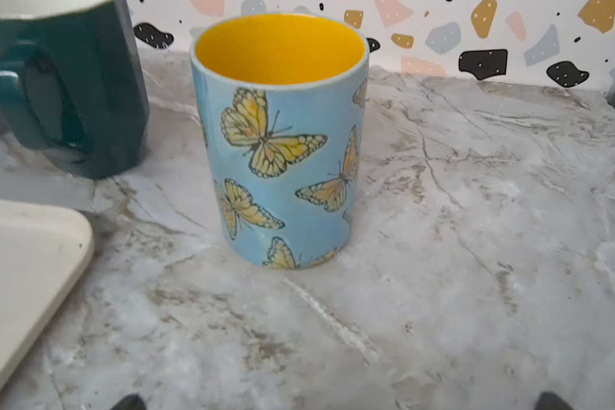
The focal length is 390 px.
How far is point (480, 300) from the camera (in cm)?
22.9
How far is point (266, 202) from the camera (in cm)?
19.5
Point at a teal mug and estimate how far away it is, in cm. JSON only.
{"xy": [46, 23], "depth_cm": 20.9}
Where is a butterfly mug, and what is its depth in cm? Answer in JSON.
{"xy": [280, 69], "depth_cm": 23.2}
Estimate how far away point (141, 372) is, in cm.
18.7
